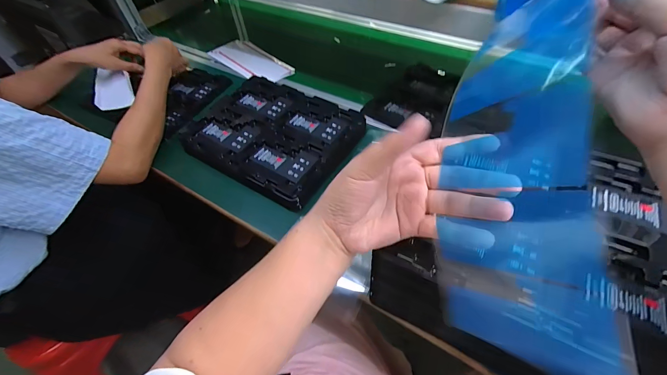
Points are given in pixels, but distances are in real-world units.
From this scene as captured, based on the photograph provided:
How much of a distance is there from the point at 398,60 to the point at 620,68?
56.9 centimetres

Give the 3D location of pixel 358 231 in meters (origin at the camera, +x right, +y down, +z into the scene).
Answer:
(0.020, 0.035, 0.246)

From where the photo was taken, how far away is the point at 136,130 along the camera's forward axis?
0.503 meters

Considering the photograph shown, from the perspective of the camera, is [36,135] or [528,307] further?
[36,135]

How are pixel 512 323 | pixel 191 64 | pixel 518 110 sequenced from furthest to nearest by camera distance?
1. pixel 191 64
2. pixel 518 110
3. pixel 512 323

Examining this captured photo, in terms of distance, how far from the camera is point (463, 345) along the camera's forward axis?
355mm

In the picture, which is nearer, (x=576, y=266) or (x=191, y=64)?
(x=576, y=266)

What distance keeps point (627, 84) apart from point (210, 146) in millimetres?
528

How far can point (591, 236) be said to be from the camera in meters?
0.267

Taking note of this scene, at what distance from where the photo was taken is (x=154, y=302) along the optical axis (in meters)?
0.779

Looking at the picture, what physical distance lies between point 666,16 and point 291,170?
1.358 feet

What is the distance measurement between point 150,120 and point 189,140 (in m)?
0.070

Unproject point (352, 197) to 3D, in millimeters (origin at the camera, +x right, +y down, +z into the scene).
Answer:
(15, 7, 234)

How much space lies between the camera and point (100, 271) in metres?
0.632

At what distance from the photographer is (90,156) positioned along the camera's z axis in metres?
0.463

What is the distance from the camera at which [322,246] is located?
0.831 feet

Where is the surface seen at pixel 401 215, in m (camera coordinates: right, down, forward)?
(0.056, 0.023, 0.250)

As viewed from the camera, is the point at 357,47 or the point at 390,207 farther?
the point at 357,47

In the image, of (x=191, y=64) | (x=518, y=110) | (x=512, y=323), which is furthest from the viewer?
(x=191, y=64)

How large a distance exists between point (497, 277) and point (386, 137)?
0.152 meters

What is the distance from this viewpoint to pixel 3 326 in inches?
21.57

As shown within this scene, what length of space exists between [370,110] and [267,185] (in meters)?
0.263

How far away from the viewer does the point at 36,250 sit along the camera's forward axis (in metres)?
0.503
